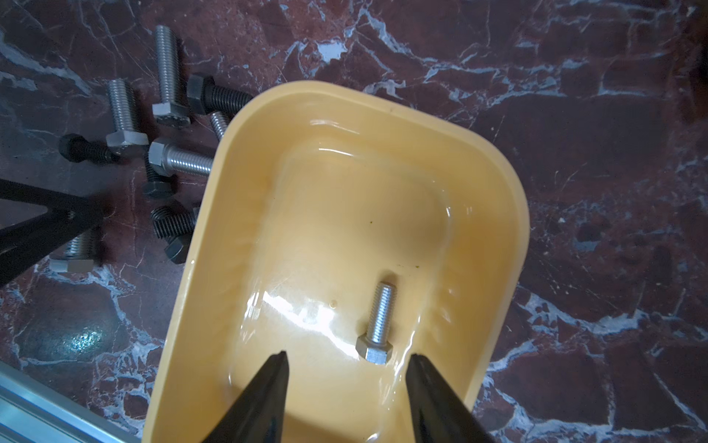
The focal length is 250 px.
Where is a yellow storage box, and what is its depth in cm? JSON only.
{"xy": [199, 268], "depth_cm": 13.6}
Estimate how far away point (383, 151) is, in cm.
17.5
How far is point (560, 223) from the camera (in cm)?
18.7
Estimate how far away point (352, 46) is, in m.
0.186
